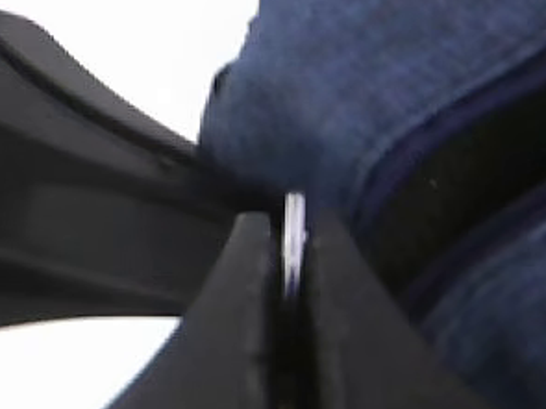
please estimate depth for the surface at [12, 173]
17.3 centimeters
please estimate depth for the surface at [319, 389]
8.6 centimeters
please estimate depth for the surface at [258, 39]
18.0 centimeters
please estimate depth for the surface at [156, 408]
7.7 centimeters
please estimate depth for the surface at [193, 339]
8.8 centimeters
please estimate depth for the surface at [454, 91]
15.8 centimeters
